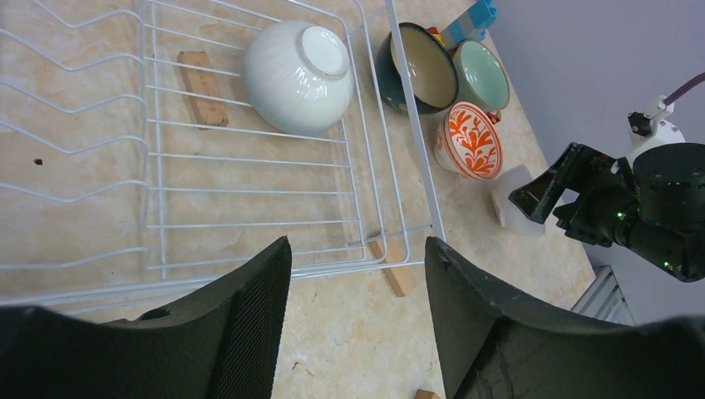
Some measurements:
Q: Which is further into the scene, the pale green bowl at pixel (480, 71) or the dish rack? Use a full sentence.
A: Comparing the dish rack and the pale green bowl at pixel (480, 71), the more distant object is the pale green bowl.
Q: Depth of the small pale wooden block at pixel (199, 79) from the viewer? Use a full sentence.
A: Along the camera's viewing axis, the small pale wooden block at pixel (199, 79) is 338mm out.
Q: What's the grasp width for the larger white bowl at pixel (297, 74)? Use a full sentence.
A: The true width of the larger white bowl at pixel (297, 74) is 106mm.
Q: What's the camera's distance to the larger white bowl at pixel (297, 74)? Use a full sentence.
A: The distance between the camera and the larger white bowl at pixel (297, 74) comes out to 325mm.
